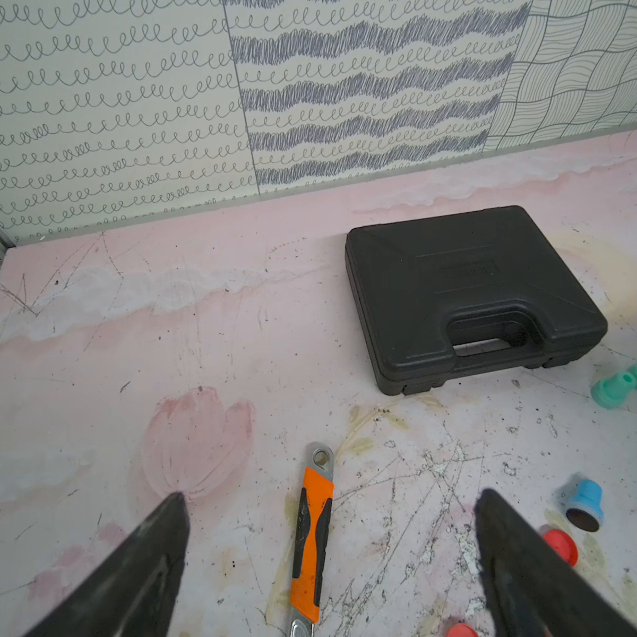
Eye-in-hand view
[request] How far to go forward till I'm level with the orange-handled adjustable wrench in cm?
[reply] 14.9 cm
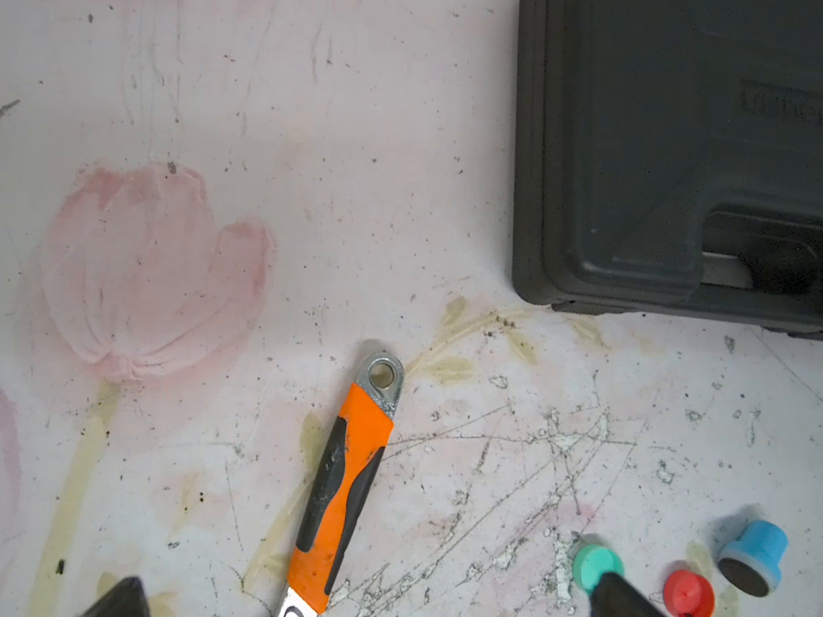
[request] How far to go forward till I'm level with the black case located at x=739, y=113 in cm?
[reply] 18.3 cm
